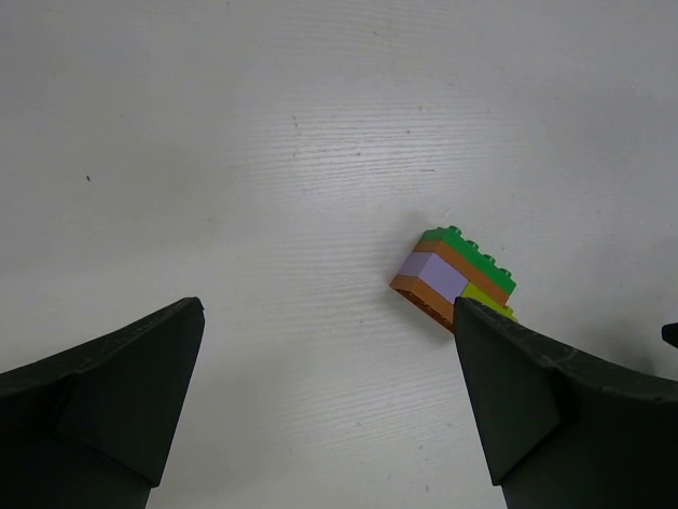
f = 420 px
Does the spot at [385, 368] fall at a range of less than 56 cm from the camera?
yes
Checking: how far is the spot at [454, 289] from my camera right now?
26.8 cm
Which one is deeper in the image, the spot at [11, 302] or the spot at [444, 428]?
the spot at [444, 428]
the spot at [483, 74] further from lens than the spot at [552, 397]
yes
Estimate the camera's range to the spot at [213, 471].
25.6 cm
